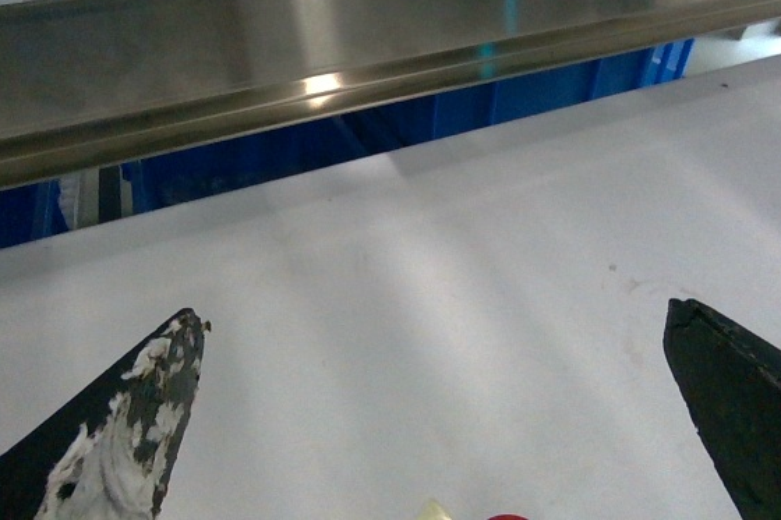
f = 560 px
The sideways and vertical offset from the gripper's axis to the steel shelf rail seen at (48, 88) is 19 centimeters to the left and 3 centimeters down.
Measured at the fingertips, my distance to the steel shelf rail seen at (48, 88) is 28 centimeters.
